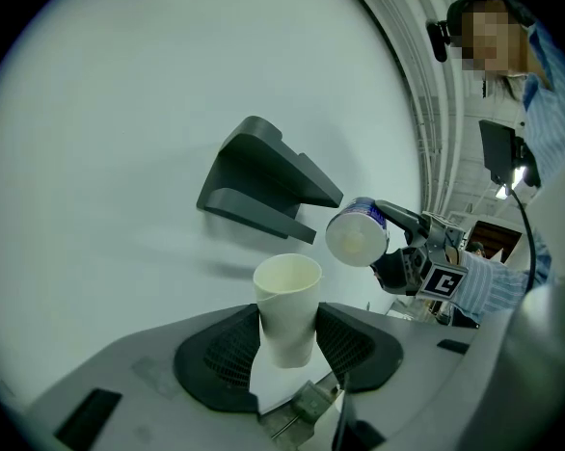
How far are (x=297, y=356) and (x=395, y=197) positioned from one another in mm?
941

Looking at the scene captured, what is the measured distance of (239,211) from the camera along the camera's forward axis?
12.5cm

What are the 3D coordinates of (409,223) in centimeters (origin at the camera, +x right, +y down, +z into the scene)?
(20.3, -0.6, 18.9)

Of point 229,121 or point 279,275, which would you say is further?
point 229,121

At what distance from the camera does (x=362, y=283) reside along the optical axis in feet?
2.016

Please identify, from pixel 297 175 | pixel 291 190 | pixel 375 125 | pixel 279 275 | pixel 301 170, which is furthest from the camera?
pixel 375 125

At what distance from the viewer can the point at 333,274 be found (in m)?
0.413

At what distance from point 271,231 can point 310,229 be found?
0.257 ft

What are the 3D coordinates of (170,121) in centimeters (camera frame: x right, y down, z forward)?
(-13.5, -12.7, 13.1)

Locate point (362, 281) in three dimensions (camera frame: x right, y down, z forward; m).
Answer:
(0.377, 0.265, 0.608)

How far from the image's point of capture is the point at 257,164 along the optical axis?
0.183 m

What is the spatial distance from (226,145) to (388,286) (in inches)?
12.57

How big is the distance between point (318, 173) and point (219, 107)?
0.162 meters

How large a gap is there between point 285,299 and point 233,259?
0.551ft

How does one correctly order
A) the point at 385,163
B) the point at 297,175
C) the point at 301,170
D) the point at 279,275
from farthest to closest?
the point at 385,163, the point at 297,175, the point at 301,170, the point at 279,275

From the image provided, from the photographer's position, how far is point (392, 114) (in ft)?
1.840

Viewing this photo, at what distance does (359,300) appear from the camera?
660mm

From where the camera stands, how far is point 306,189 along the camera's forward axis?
20.8cm

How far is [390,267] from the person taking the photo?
0.720 ft

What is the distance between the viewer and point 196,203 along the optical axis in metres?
0.171

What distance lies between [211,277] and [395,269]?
30.9cm

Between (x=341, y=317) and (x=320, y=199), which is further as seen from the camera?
(x=320, y=199)

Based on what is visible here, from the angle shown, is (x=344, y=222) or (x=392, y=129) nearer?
(x=344, y=222)
